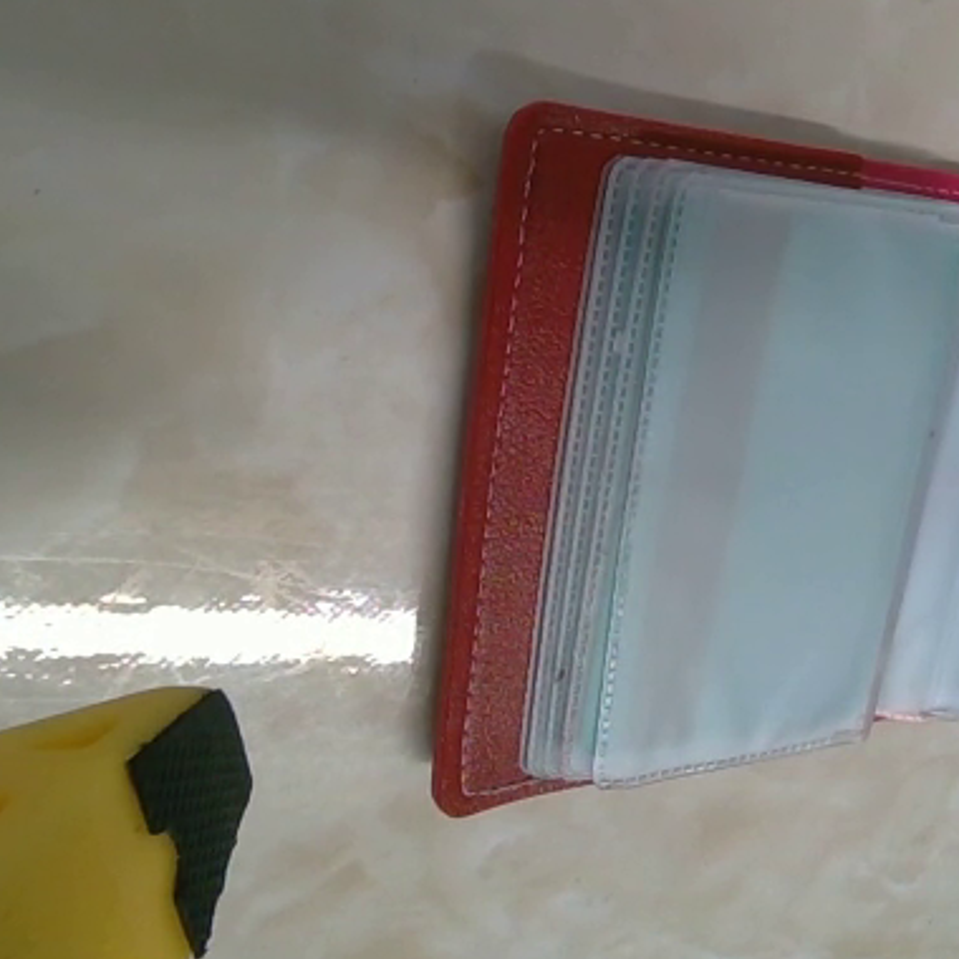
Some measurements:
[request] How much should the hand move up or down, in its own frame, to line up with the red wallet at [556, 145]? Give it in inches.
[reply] Up: 1.7 in.
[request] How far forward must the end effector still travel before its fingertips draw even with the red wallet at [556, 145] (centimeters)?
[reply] 5.9 cm.
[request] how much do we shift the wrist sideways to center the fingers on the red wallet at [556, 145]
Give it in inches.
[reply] Left: 0.4 in.
